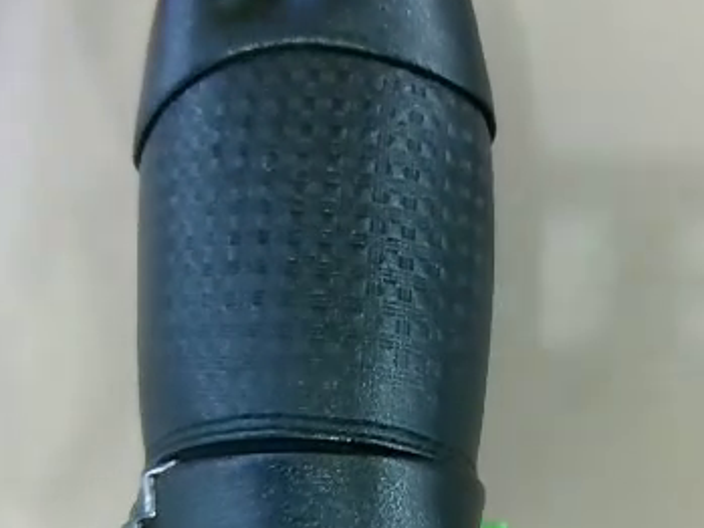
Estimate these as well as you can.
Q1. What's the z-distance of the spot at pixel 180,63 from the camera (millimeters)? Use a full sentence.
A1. The distance between the lens and the spot at pixel 180,63 is 127 mm.

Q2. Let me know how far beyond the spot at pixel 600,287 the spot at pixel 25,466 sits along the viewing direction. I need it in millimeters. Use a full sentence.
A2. How much farther the spot at pixel 25,466 is than the spot at pixel 600,287 from the camera: 70 mm.

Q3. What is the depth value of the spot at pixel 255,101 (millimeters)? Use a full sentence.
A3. Judging by eye, the spot at pixel 255,101 is 120 mm from the camera.

